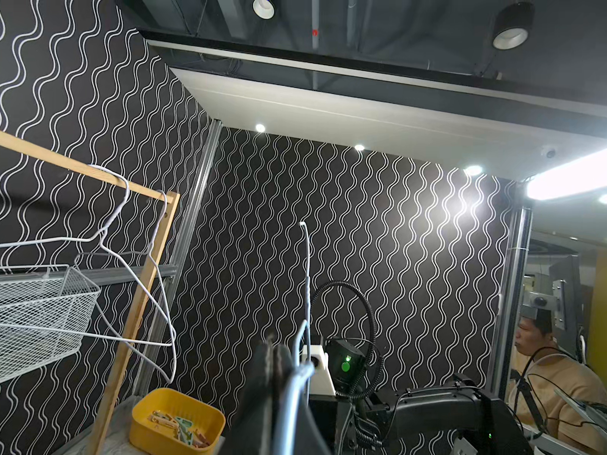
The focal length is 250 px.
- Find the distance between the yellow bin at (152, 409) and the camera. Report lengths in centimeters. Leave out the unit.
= 73.4
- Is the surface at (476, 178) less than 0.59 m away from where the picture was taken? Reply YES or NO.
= NO
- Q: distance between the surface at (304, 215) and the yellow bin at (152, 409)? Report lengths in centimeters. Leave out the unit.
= 72.3
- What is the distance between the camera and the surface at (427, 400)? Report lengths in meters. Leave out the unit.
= 0.472
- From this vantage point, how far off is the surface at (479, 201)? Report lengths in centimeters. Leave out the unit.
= 83.0
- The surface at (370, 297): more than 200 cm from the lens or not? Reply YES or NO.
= NO
